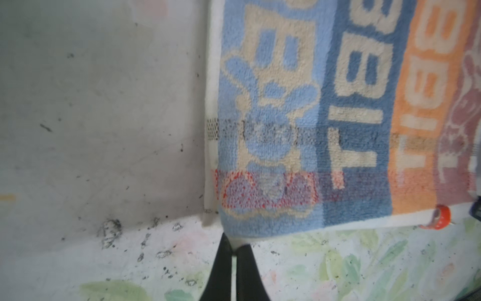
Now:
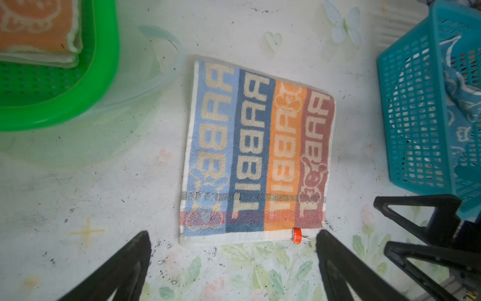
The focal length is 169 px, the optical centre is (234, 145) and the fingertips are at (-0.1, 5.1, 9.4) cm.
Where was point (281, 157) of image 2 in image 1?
[426, 50]
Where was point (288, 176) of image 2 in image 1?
[431, 96]
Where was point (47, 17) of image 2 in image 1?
out of view
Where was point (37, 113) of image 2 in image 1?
out of view
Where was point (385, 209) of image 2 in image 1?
out of view
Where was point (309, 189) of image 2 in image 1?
[452, 129]
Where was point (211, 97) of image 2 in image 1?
out of view
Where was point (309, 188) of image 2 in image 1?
[453, 127]
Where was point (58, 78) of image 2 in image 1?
out of view
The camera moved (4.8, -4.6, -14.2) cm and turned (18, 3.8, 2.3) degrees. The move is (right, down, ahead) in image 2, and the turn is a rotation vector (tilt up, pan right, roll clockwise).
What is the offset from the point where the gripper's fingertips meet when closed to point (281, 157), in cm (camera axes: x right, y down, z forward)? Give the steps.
In image 1: (426, 50)
Lens distortion: small
Corrected for the turn = (426, 50) rotated by (-18, -3.8, -2.3) degrees = (381, 109)
Shift in x = 381 - 281 = 100 px
Pixels from centre = 381 - 234 = 147 px
Depth = (focal length * move right - pixels from centre * move ahead) / shift = (169 * 4.8 - 147 * (-14.2)) / 100 = (811.2 - (-2087.4)) / 100 = 2898.6 / 100 = 29.0 cm
Right of the camera ~ 8.1 cm
Down from the camera ~ 1.9 cm
From the fingertips = (right, down, depth) - fingertips = (8.1, 1.9, 29.0) - (-0.1, 5.1, 9.4) = (8.2, -3.2, 19.6) cm
Between the fingers? no
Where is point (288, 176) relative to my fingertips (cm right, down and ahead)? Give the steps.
In image 1: (431, 96)
Lens distortion: small
Corrected for the turn = (431, 96) rotated by (-18, -3.8, -2.3) degrees = (398, 145)
Shift in x = 398 - 288 = 110 px
Pixels from centre = 398 - 234 = 164 px
Depth = (focal length * move right - pixels from centre * move ahead) / shift = (169 * 4.8 - 164 * (-14.2)) / 110 = (811.2 - (-2328.8)) / 110 = 3140 / 110 = 28.5 cm
Right of the camera ~ 9.1 cm
Down from the camera ~ 4.9 cm
From the fingertips = (right, down, depth) - fingertips = (9.1, 4.9, 28.5) - (-0.1, 5.1, 9.4) = (9.2, -0.2, 19.1) cm
Between the fingers? no
